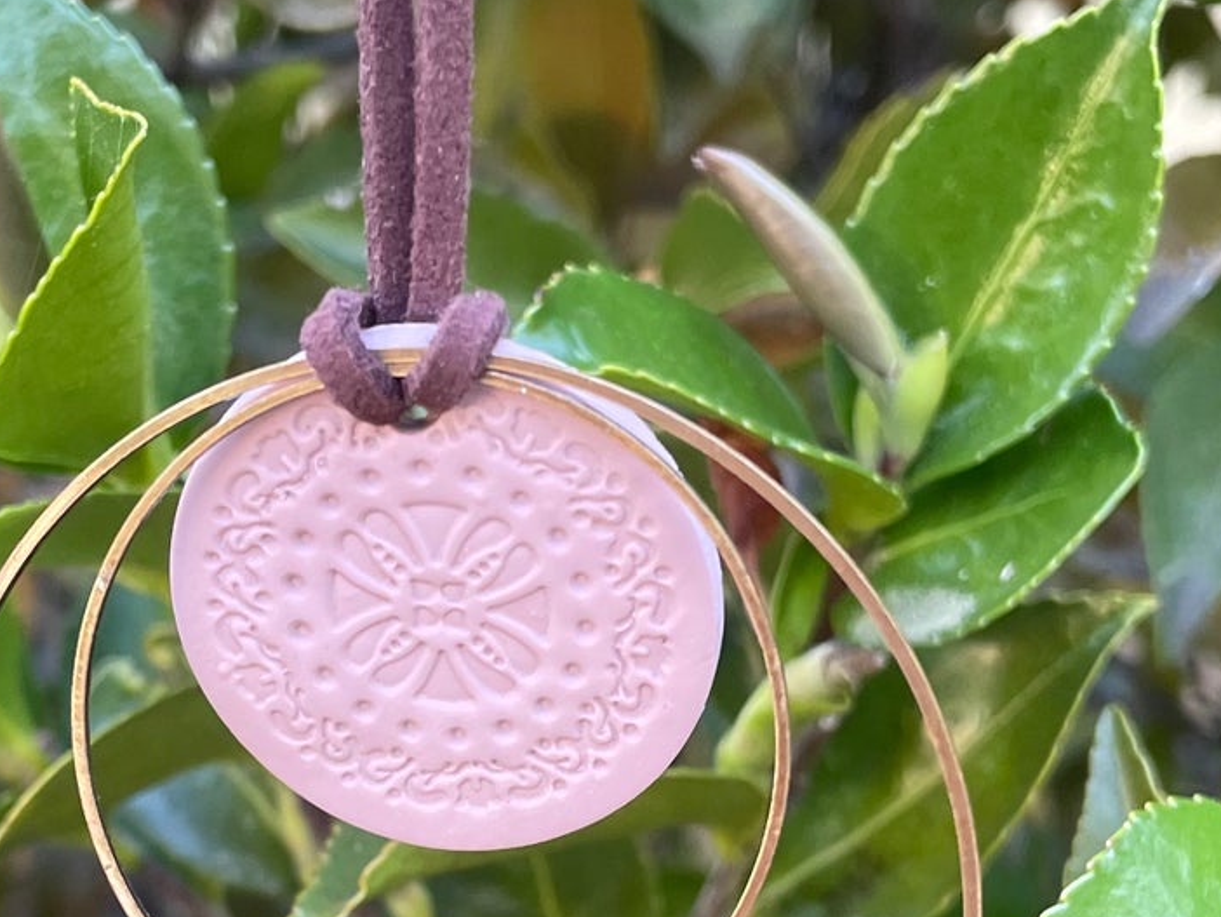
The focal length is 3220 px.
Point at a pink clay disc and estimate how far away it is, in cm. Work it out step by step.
Location: (447, 611)
Edge pixels: (173, 564), (715, 658)
Apparent size = sqrt((715 - 173)**2 + (658 - 564)**2) = 550 px
Real size ~ 3.5 cm
Depth = focal length * real size / apparent size = 3220 * 3.5 / 550 = 20.5 cm
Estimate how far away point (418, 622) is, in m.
0.205
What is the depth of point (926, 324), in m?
0.240
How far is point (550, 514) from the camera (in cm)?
20.0
